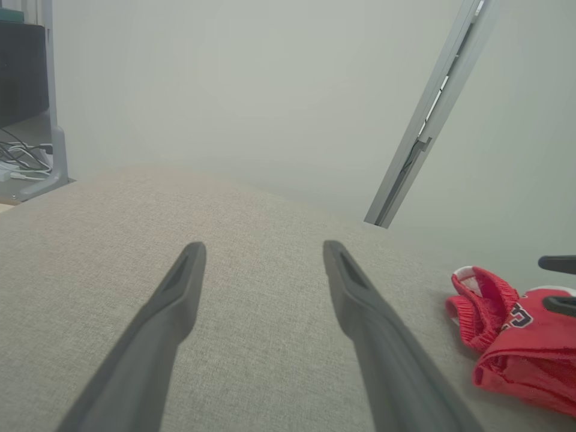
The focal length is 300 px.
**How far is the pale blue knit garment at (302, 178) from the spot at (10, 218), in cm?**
no pale blue knit garment visible

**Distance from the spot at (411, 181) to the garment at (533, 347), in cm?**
56.9 cm

